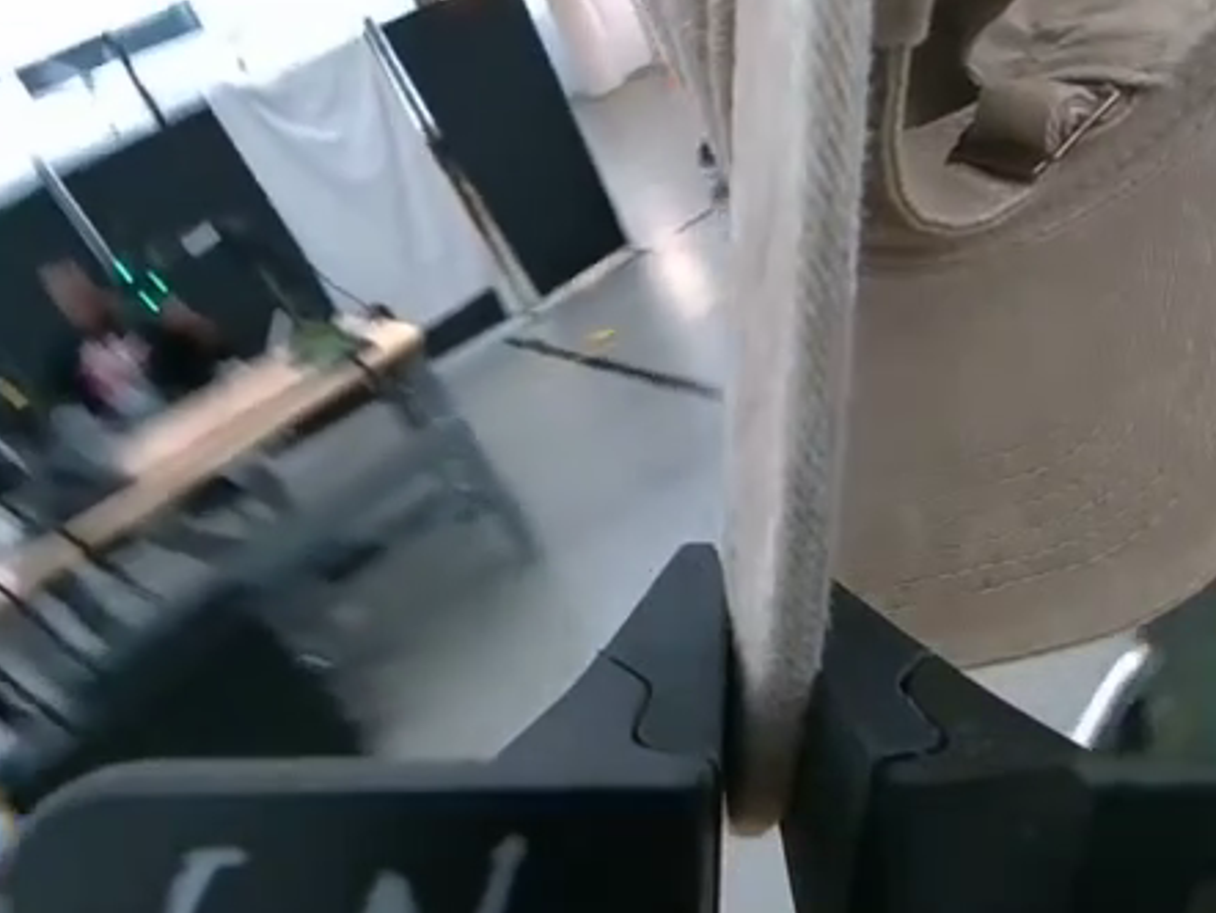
### Sanity check: how long is the fabric at pixel (317,125) really? In meters, please. Return JSON.
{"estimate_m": 1.41}

### In this image, is the fabric at pixel (317,125) narrower than 0.36 m? Return JSON.
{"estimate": false}

### Let me know the depth of the hat. In meters, please. Return JSON.
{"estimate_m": 0.14}

### Find the depth of the fabric at pixel (317,125). In meters, please. Return JSON.
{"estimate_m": 4.41}

